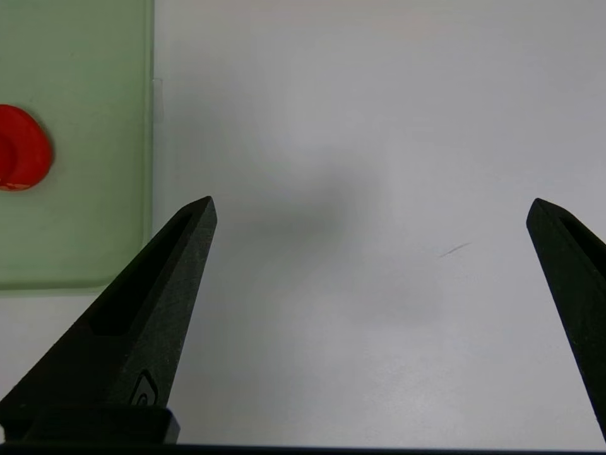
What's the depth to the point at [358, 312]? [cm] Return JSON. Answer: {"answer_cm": 26.7}
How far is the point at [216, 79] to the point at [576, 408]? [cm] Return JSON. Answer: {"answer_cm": 32.8}
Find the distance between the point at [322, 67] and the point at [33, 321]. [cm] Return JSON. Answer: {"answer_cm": 25.1}
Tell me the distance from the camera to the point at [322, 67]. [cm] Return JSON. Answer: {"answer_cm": 28.3}
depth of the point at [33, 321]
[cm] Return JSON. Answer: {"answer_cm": 27.0}
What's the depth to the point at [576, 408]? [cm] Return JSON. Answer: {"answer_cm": 25.8}
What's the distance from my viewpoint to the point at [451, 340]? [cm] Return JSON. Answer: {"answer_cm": 26.4}
